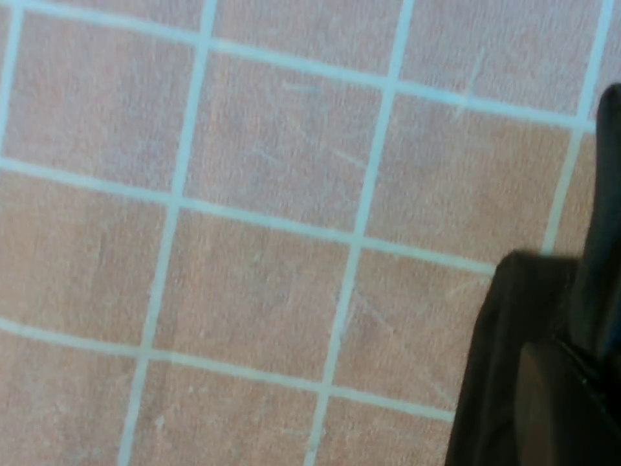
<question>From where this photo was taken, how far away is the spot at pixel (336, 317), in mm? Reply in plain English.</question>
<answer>The camera is 151 mm from the spot at pixel (336, 317).</answer>
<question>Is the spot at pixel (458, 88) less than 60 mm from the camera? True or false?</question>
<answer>false</answer>
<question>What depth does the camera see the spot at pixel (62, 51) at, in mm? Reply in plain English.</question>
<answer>About 152 mm from the camera.</answer>
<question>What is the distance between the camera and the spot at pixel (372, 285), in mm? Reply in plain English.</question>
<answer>I'd say 149 mm.</answer>
